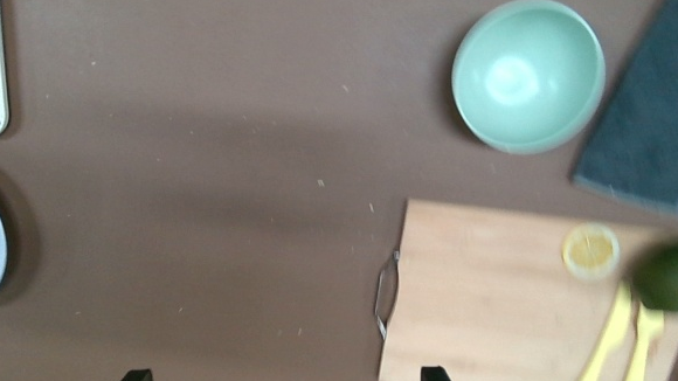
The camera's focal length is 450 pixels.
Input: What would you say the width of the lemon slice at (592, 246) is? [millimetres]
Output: 59 mm
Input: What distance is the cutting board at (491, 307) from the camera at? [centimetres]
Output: 52.5 cm
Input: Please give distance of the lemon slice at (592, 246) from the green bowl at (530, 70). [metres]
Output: 0.203 m
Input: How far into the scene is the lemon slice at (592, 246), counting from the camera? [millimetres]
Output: 492 mm
